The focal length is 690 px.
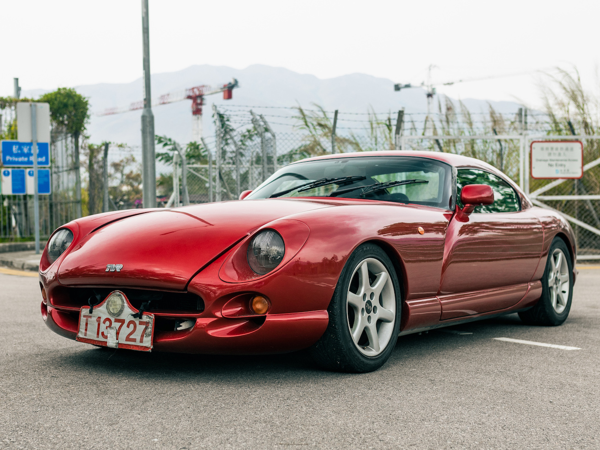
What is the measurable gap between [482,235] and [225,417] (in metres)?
2.30

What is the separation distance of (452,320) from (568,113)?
31.6ft

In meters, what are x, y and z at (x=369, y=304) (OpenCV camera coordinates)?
(0.35, 0.40, 3.47)

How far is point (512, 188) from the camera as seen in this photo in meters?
5.19

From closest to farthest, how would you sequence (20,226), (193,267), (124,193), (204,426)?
(204,426)
(193,267)
(20,226)
(124,193)

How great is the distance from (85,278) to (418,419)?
1.67 metres

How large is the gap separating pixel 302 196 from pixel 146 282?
1539mm

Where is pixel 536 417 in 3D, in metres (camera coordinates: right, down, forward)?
(0.93, 0.76, 2.72)

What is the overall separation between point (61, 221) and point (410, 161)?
1195 cm

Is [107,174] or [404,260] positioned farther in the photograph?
[107,174]

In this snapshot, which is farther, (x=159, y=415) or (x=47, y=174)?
(x=47, y=174)

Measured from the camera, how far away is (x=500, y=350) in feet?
13.6

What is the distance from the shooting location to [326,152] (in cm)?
1191

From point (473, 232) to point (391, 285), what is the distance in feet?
3.10

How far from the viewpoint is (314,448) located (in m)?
2.31

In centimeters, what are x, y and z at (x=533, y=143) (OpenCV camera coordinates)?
(369, -128, 1091)

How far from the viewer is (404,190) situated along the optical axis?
4.26 m

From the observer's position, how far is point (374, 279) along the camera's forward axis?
3556 mm

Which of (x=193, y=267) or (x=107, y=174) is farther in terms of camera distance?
(x=107, y=174)

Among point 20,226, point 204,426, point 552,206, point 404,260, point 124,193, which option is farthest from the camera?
point 124,193

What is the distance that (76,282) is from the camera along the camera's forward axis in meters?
3.32

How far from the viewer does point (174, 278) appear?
306 cm

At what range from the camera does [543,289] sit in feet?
16.5
